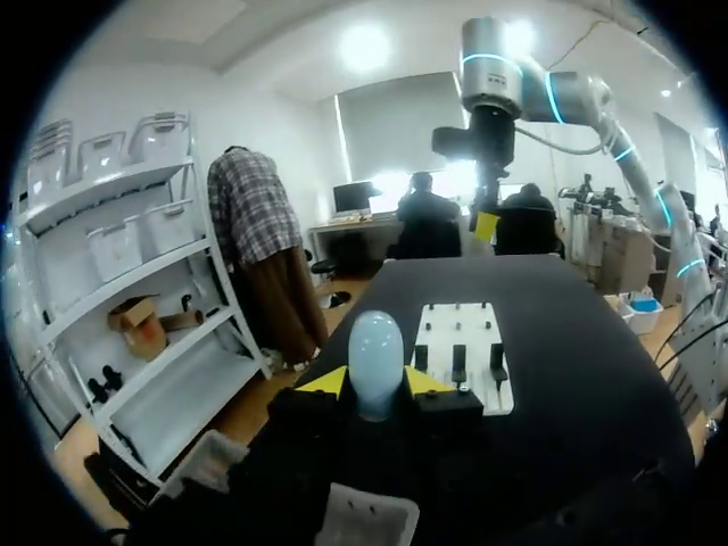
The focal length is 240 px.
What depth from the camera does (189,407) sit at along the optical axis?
93.1 cm

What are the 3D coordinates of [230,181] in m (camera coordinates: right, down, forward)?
(-0.769, -0.516, 1.030)

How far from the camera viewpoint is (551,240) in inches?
51.93

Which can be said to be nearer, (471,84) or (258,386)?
(471,84)

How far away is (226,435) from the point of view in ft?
3.083

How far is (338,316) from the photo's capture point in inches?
81.76

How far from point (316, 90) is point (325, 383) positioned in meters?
3.201

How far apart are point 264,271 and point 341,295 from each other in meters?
1.302

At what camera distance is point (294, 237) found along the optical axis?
1271 mm

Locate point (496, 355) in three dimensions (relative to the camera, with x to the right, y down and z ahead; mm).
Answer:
(179, 114, 307)

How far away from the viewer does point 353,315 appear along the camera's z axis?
1.878ft

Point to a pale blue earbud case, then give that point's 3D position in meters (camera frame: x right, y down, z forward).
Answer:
(375, 362), at (0.000, 0.037, 0.101)

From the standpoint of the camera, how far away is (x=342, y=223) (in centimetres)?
248.2

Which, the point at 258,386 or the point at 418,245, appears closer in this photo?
the point at 258,386

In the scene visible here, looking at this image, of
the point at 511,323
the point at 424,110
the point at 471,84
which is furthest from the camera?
the point at 424,110

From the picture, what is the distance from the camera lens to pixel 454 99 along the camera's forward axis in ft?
6.843

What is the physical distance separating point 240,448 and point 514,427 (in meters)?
0.314

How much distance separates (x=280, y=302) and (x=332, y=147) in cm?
235.8
